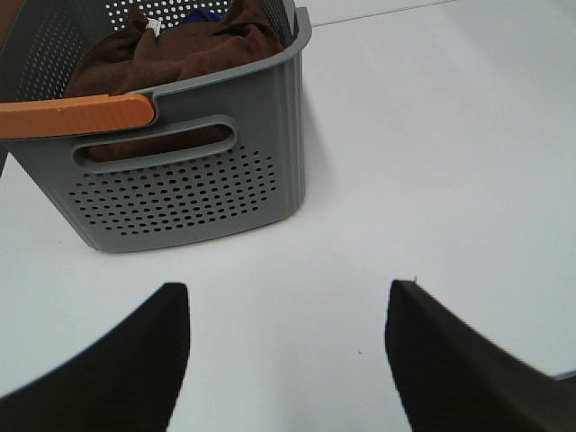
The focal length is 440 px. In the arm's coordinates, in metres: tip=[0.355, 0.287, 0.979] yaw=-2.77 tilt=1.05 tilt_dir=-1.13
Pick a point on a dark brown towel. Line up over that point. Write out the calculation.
Dark brown towel: at (165, 63)
Going straight down, the gripper lands: below the image
Offset right in the image ~ -0.120 m
Offset up in the image ~ 0.297 m
Image right, in the arm's axes = (cos(yaw), sin(yaw)) = (cos(-2.77), sin(-2.77)) = (-0.932, -0.363)
Image up, in the arm's axes = (-sin(yaw), cos(yaw)) = (0.363, -0.932)
Move = offset right * image right + offset up * image up = -0.120 * (-0.932, -0.363) + 0.297 * (0.363, -0.932) = (0.220, -0.233) m
New position = tip + move = (0.355, 0.287) + (0.220, -0.233) = (0.575, 0.054) m
Distance to move = sqrt(0.220**2 + (-0.233)**2) = 0.320 m
Lined up before the move (within 0.02 m)? 0.320 >= 0.02, so no
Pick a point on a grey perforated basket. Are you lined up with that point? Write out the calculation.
Grey perforated basket: at (240, 184)
Going straight down, the gripper lands: below the image
Offset right in the image ~ -0.056 m
Offset up in the image ~ 0.204 m
Image right, in the arm's axes = (cos(yaw), sin(yaw)) = (cos(-2.77), sin(-2.77)) = (-0.932, -0.363)
Image up, in the arm's axes = (-sin(yaw), cos(yaw)) = (0.363, -0.932)
Move = offset right * image right + offset up * image up = -0.056 * (-0.932, -0.363) + 0.204 * (0.363, -0.932) = (0.126, -0.170) m
New position = tip + move = (0.355, 0.287) + (0.126, -0.170) = (0.481, 0.117) m
Distance to move = sqrt(0.126**2 + (-0.170)**2) = 0.212 m
Lined up (within 0.02 m)? 0.212 >= 0.02, so no
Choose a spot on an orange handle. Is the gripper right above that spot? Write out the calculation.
Orange handle: at (101, 112)
Going straight down, the gripper lands: below the image
Offset right in the image ~ -0.129 m
Offset up in the image ~ 0.177 m
Image right, in the arm's axes = (cos(yaw), sin(yaw)) = (cos(-2.77), sin(-2.77)) = (-0.932, -0.363)
Image up, in the arm's axes = (-sin(yaw), cos(yaw)) = (0.363, -0.932)
Move = offset right * image right + offset up * image up = -0.129 * (-0.932, -0.363) + 0.177 * (0.363, -0.932) = (0.184, -0.118) m
New position = tip + move = (0.355, 0.287) + (0.184, -0.118) = (0.539, 0.169) m
Distance to move = sqrt(0.184**2 + (-0.118)**2) = 0.219 m
Lined up (within 0.02 m)? 0.219 >= 0.02, so no
